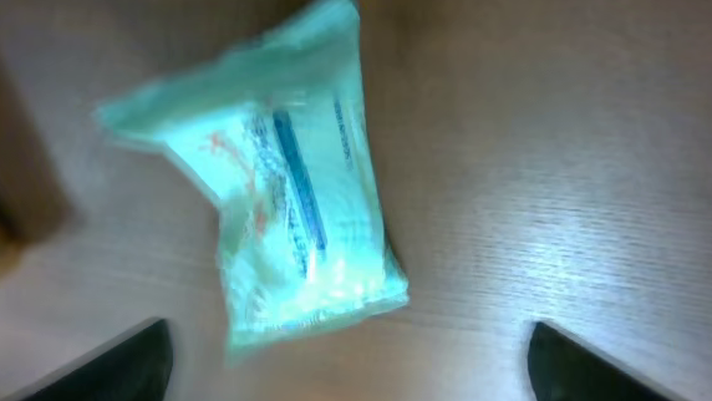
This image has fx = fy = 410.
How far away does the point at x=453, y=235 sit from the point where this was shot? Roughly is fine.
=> 175mm.
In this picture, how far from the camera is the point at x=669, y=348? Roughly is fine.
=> 184mm.
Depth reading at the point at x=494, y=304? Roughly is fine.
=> 190mm.
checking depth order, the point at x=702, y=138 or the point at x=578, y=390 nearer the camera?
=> The point at x=578, y=390.
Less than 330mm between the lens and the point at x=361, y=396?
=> Yes.
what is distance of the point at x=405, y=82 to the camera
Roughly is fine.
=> 146mm.
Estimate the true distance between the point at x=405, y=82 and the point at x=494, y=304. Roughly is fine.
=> 111mm.
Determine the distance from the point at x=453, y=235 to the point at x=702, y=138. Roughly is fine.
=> 92mm.
